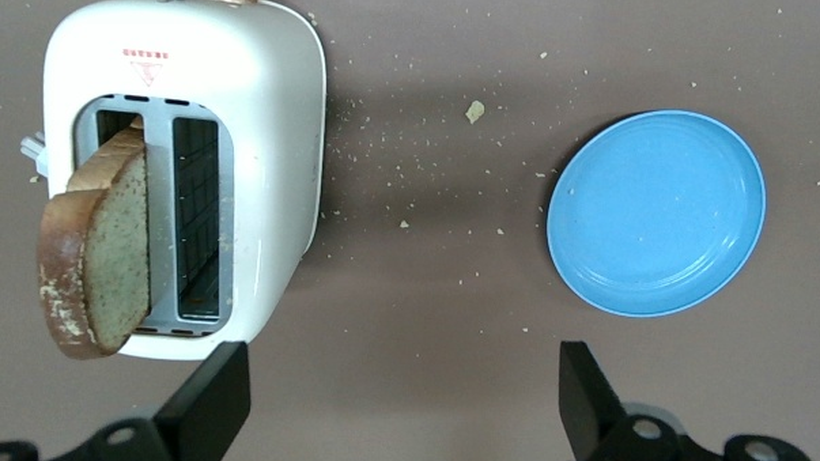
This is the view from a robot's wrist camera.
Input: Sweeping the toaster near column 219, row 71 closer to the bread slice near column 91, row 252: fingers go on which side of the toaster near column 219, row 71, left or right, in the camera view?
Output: right
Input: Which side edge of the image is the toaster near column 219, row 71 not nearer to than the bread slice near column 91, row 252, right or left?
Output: left
